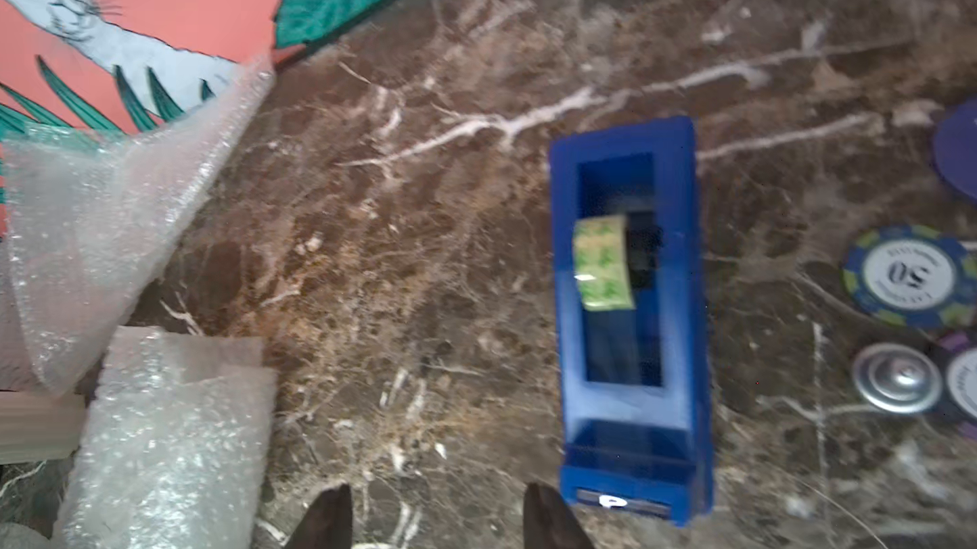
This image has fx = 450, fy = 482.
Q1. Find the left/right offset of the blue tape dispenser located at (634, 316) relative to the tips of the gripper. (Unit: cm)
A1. 8.1 centimeters to the right, more or less.

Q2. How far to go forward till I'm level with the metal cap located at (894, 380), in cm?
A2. 7.5 centimeters in the pointing direction.

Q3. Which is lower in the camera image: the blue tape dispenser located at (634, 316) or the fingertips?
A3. The fingertips are lower in the camera image.

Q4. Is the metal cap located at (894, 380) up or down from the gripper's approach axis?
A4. Move down.

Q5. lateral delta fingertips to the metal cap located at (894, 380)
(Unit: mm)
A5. Maybe 178 millimeters to the right.

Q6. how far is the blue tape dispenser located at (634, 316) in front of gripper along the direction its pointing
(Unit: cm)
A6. It's 9.1 centimeters.

